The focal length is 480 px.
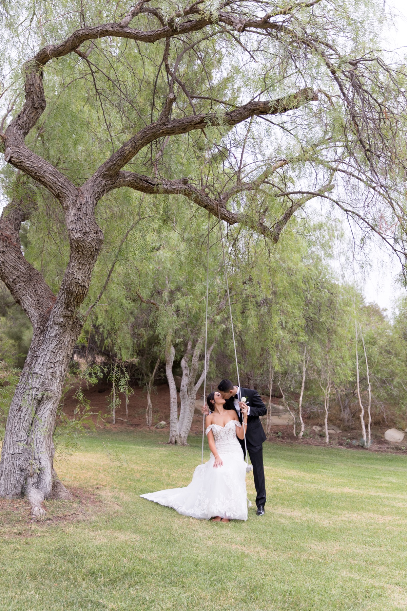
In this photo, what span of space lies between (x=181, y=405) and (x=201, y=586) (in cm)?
1133

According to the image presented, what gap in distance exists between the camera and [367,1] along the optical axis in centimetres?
409

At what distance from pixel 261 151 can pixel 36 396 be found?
3.58 metres

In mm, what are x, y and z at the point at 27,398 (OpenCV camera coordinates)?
(-1778, 941, 4816)

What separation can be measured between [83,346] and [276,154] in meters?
12.6

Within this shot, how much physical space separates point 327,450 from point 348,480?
21.6 feet

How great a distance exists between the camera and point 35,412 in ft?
15.9

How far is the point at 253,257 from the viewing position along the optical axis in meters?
6.49

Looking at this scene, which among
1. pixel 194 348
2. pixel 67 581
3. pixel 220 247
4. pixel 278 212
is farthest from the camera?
pixel 194 348

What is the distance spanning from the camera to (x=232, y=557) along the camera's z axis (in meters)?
3.61

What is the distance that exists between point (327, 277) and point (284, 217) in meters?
7.75

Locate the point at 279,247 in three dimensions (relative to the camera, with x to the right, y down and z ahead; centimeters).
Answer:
(128, -97, 800)

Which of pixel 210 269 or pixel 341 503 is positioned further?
pixel 210 269

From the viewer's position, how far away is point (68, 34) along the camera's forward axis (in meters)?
5.59

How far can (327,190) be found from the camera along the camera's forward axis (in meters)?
5.01

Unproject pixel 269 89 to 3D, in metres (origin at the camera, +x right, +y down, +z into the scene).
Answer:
(0.61, -1.98, 4.38)

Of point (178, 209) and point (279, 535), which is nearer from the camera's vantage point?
point (279, 535)

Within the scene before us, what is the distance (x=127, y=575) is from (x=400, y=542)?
8.92ft

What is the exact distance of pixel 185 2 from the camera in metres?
4.71

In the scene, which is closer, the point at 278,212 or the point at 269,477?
the point at 278,212

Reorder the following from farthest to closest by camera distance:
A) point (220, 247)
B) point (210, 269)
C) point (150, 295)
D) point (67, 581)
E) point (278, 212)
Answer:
point (150, 295) > point (210, 269) > point (220, 247) > point (278, 212) > point (67, 581)

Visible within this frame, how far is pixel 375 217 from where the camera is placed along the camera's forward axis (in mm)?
4242

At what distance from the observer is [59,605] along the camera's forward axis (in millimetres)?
2621
